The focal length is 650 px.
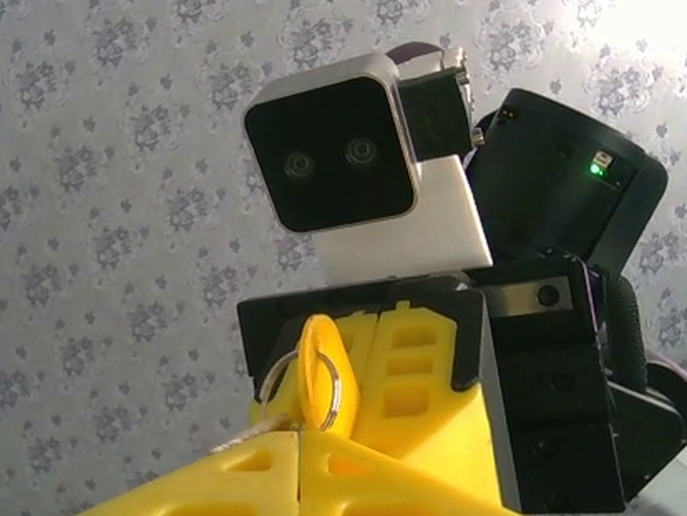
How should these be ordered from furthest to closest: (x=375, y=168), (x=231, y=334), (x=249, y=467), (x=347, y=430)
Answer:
1. (x=231, y=334)
2. (x=375, y=168)
3. (x=347, y=430)
4. (x=249, y=467)

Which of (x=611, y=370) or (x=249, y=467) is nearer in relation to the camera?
(x=249, y=467)

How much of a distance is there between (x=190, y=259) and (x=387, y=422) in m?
0.556

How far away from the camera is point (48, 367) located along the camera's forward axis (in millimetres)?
683

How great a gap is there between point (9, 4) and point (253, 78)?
0.780ft

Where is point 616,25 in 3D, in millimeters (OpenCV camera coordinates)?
(255, -218, 618)

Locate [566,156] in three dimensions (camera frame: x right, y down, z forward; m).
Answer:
(0.080, -0.037, 0.241)

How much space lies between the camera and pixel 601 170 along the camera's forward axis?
0.244 m

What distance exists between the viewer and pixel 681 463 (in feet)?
1.018

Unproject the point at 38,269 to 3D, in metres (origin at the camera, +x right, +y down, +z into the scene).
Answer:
(-0.315, 0.012, 0.649)

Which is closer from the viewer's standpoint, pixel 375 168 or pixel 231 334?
pixel 375 168

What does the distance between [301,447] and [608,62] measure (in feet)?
2.088

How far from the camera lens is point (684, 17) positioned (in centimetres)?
62.1

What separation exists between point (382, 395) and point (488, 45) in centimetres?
54.5

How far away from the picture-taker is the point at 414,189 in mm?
180

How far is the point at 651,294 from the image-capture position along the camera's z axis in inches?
27.81

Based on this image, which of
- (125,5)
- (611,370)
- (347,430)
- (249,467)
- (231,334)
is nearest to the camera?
(249,467)

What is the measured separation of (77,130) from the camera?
2.002 feet

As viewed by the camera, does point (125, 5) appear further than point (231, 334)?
No

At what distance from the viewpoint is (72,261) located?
649 millimetres

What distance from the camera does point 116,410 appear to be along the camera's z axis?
70.4 centimetres

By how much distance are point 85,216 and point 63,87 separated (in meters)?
0.129

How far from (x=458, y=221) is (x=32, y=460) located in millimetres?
687
